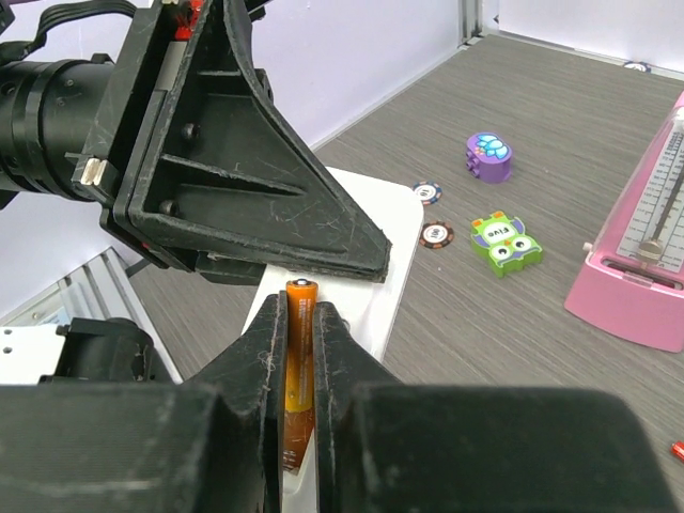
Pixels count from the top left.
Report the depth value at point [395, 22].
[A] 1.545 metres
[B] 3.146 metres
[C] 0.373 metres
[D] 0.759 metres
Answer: D
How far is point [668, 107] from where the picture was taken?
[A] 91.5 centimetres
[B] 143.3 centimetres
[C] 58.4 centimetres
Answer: C
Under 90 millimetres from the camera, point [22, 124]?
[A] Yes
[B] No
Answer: B
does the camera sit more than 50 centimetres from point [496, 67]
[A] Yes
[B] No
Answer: A
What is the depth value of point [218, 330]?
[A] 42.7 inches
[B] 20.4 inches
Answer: B
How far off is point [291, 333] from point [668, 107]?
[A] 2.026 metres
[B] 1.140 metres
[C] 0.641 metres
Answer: C
